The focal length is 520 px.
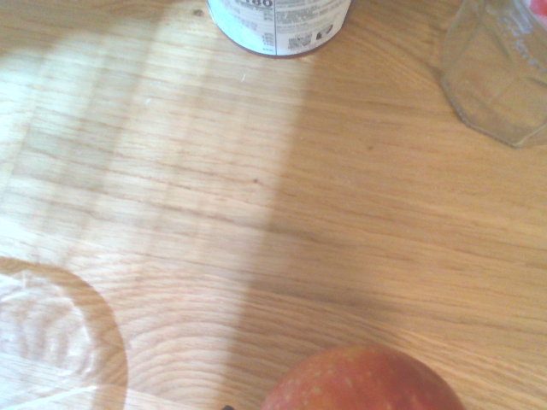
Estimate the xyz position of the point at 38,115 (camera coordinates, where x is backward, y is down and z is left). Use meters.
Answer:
(-0.231, -0.037, 0.104)

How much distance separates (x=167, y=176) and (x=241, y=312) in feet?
0.219

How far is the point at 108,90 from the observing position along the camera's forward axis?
0.233 metres

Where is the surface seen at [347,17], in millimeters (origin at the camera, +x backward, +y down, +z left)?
(-232, -82, -32)

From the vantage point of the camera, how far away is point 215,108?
0.232 meters

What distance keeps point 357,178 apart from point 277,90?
0.176 feet

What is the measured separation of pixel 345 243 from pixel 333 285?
19 mm

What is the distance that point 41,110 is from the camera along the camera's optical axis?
0.232m

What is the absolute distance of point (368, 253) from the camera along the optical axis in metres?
0.220

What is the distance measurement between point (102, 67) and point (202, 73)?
45 millimetres

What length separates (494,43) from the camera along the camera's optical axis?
0.201 m

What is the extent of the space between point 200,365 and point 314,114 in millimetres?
118

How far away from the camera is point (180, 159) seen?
8.97 inches

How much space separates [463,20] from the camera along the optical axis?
219 mm

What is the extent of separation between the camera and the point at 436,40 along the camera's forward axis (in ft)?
0.777

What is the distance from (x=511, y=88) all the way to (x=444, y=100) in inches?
1.25

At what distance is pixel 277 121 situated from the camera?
0.231 m

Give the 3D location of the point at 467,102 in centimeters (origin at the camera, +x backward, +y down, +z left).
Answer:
(-22.5, -4.2, -8.3)
